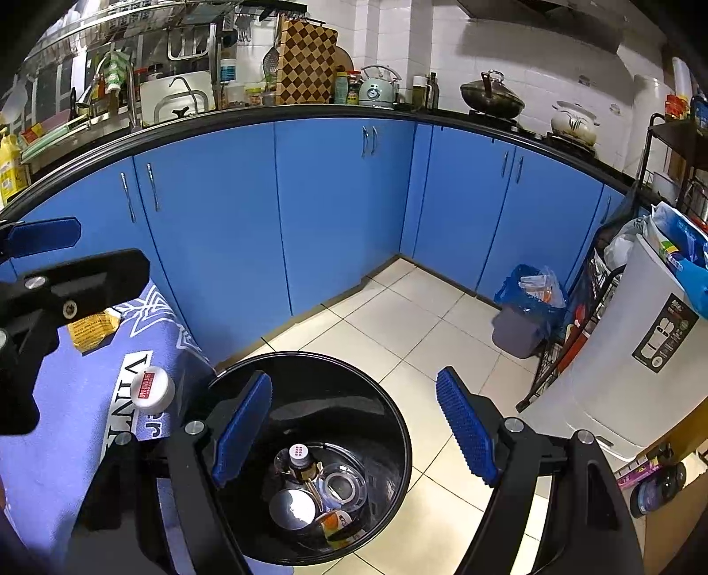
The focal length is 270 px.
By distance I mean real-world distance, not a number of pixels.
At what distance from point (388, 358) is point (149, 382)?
2.809 feet

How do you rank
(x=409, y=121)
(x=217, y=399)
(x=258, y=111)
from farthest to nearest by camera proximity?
(x=409, y=121) > (x=258, y=111) > (x=217, y=399)

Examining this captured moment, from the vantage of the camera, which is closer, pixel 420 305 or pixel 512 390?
pixel 512 390

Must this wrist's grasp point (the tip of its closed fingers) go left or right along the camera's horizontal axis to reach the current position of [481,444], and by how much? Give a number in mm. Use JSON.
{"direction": "right", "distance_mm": 38}

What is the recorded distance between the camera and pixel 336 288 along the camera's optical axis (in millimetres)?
1129

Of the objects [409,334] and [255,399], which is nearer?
[255,399]

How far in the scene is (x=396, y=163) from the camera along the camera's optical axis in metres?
1.021

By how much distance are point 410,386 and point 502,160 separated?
0.900 meters

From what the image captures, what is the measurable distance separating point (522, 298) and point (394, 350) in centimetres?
50.3

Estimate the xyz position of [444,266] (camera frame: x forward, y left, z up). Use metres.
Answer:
(1.275, -0.442, 0.166)

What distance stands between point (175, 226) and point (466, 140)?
1047mm

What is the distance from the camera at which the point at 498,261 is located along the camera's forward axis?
3.436 feet

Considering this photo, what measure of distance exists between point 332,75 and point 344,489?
149.9 cm

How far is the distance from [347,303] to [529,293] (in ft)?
2.396

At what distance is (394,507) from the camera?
6.56 inches

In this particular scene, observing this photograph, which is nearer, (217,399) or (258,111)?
(217,399)

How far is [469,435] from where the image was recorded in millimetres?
78

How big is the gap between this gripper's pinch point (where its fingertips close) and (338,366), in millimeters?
153

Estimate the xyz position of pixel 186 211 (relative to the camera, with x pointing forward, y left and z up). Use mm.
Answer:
(525, 392, 209)

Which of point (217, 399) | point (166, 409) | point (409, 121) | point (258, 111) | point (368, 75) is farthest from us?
point (368, 75)

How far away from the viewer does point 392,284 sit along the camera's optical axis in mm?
1284

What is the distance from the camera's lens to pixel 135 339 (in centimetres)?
19.8

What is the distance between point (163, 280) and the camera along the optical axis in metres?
0.557

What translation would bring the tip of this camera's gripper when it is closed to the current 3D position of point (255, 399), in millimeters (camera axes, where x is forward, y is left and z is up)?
(-34, 39, -2)

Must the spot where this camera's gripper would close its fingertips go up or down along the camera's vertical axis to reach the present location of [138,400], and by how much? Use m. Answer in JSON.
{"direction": "down", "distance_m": 0.036}

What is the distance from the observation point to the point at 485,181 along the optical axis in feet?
3.012

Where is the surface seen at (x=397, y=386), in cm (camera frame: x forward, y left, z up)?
(86.1, -14.5, -28.2)
